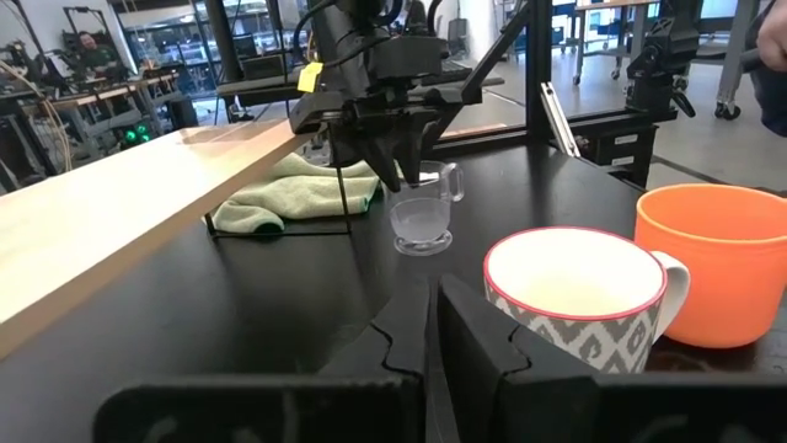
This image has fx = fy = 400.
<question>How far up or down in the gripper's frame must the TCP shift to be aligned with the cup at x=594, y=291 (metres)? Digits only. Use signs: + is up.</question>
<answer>-0.034</answer>
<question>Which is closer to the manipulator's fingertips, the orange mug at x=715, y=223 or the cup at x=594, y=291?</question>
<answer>cup</answer>
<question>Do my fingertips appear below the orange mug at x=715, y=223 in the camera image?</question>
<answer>yes</answer>
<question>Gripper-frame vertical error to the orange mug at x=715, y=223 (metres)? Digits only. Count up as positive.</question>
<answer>-0.041</answer>
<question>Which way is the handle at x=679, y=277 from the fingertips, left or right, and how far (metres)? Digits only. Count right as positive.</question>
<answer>0.141</answer>
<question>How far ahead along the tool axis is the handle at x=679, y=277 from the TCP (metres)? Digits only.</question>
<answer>0.093</answer>
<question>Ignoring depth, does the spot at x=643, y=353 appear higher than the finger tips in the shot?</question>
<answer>no</answer>
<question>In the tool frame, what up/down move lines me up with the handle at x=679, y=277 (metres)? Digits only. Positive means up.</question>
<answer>-0.043</answer>
